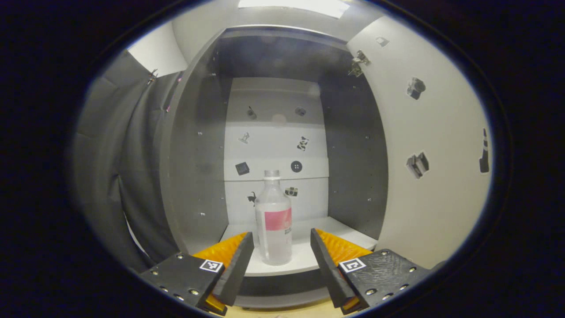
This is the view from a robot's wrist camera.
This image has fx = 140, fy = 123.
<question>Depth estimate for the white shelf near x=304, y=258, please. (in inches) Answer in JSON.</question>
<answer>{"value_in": 8.6}</answer>
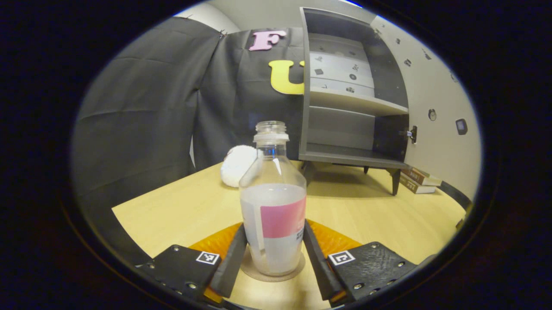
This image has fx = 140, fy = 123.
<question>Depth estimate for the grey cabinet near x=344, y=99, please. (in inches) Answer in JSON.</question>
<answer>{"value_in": 13.4}</answer>
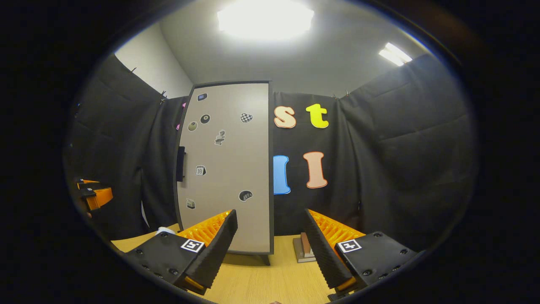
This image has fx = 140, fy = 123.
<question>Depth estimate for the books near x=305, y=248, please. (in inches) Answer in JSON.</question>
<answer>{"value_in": 18.8}</answer>
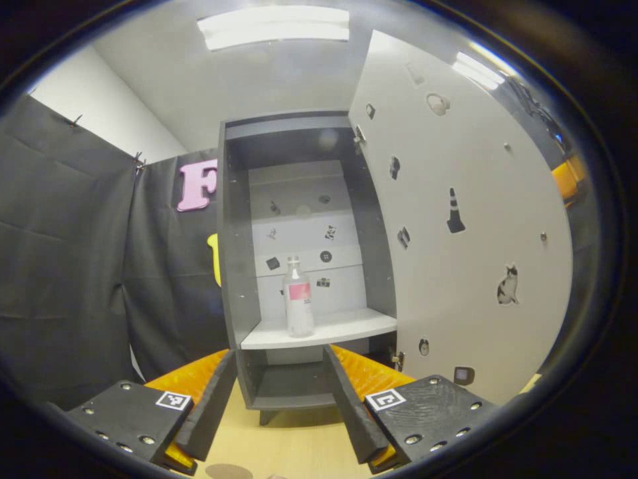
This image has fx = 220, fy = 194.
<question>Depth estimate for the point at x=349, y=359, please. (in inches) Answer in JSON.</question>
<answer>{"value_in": 4.7}</answer>
